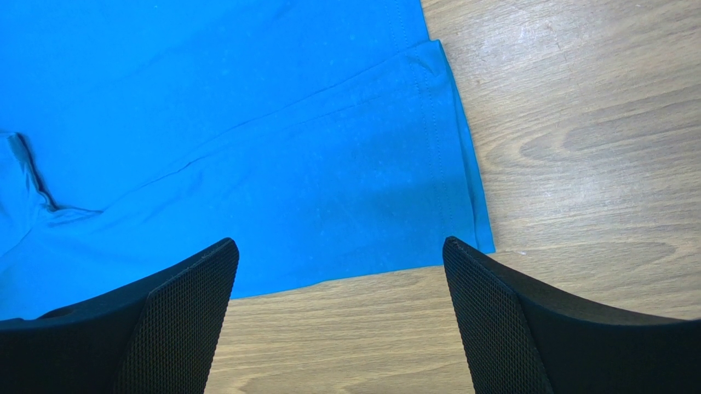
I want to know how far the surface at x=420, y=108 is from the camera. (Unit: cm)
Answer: About 22.7 centimeters.
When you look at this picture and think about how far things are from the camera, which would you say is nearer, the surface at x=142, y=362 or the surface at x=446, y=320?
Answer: The surface at x=142, y=362.
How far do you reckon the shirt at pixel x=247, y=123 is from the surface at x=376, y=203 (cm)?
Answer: About 11.1 centimeters.
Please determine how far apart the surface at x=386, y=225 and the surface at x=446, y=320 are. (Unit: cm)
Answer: About 8.4 centimeters.
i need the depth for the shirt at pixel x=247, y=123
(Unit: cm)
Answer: About 26.3 centimeters.
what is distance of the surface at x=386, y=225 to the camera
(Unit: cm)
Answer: About 25.5 centimeters.
